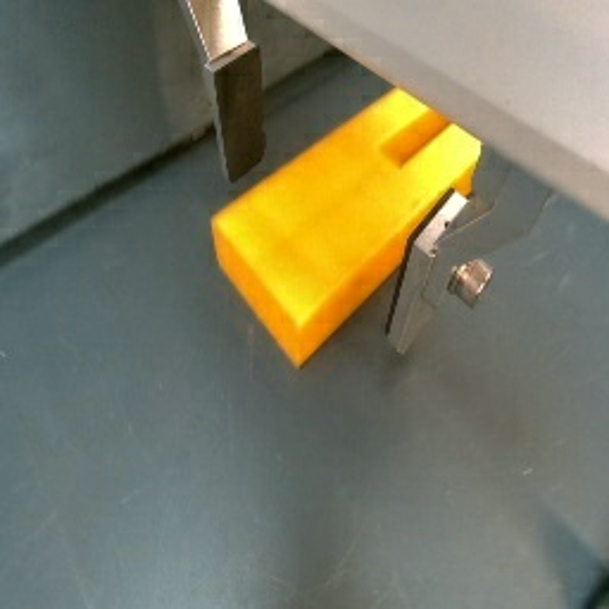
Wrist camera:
the spot at pixel (39,372) observed depth	13cm
camera range to the spot at pixel (220,67)	14cm
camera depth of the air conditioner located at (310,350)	not visible
the grey floor located at (170,455) camera depth	12cm
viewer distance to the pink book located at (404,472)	not in this picture
